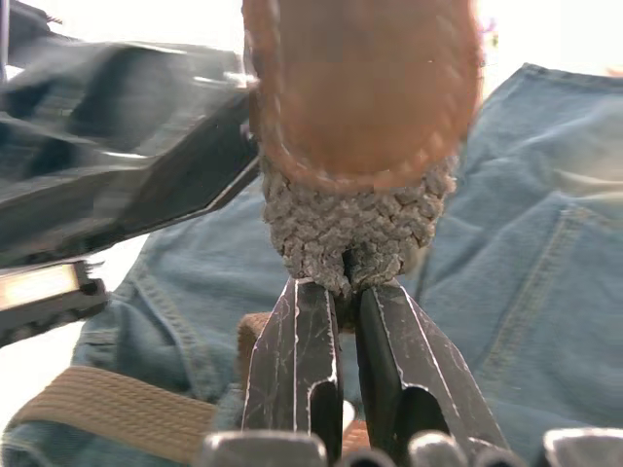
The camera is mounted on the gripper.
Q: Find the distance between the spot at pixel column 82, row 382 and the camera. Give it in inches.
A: ~7.7 in.
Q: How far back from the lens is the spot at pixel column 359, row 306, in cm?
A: ~7.9 cm.
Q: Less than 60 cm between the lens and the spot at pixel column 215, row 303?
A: Yes.
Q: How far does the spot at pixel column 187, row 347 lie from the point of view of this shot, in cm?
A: ~23.1 cm.
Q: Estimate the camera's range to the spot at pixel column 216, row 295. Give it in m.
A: ~0.272 m.
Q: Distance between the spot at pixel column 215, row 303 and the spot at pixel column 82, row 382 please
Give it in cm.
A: ~9.1 cm.
